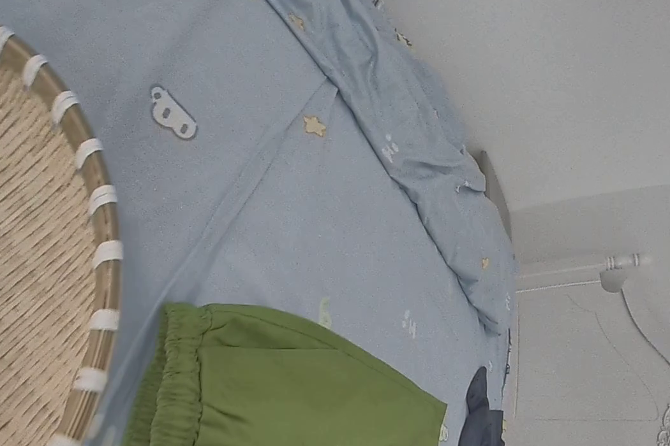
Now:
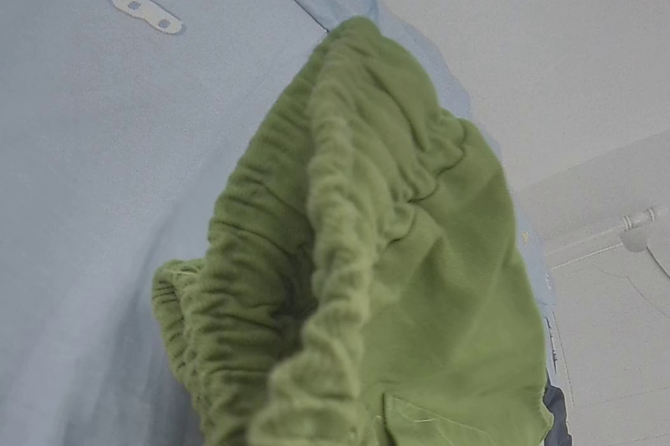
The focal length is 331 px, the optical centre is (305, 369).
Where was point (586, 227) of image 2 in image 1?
[568, 258]
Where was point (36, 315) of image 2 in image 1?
[119, 326]
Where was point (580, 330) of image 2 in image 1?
[536, 352]
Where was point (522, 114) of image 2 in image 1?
[533, 139]
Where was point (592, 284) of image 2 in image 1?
[558, 312]
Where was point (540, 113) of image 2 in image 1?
[550, 142]
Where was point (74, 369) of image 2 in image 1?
[132, 348]
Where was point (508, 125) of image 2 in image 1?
[517, 147]
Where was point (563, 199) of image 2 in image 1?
[556, 226]
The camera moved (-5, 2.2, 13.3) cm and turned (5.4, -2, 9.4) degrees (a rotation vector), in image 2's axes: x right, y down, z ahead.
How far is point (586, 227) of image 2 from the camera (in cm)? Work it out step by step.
Match in image 1: (568, 258)
Lens distortion: too large to triangulate
Estimated depth ≈ 98.3 cm
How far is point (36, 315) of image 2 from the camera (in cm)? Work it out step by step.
Match in image 1: (119, 326)
Lens distortion: too large to triangulate
Estimated depth ≈ 6.2 cm
